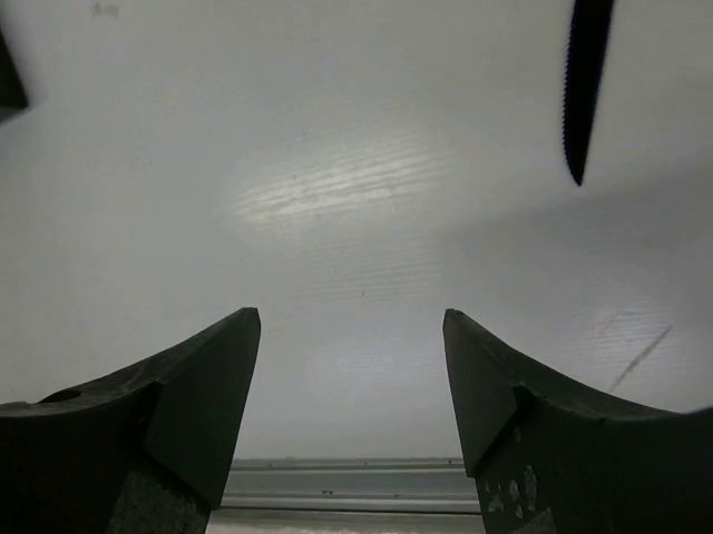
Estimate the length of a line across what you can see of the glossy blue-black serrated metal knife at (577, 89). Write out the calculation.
Physical size ≈ 1.8 cm
Edges: (565, 87), (598, 93)
Size in the image = √((598 - 565)² + (93 - 87)²) = 34 px
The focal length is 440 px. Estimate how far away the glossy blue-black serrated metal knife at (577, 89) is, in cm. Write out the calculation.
Depth = focal length · physical size / size in the image = 440 · 1.8 / 34 = 23.3 cm
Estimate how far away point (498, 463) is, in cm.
8.9
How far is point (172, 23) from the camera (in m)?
0.312
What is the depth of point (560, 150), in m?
0.256
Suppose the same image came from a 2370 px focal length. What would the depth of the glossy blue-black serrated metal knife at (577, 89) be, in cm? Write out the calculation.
Depth = focal length · physical size / size in the image = 2370 · 1.8 / 34 = 125.5 cm
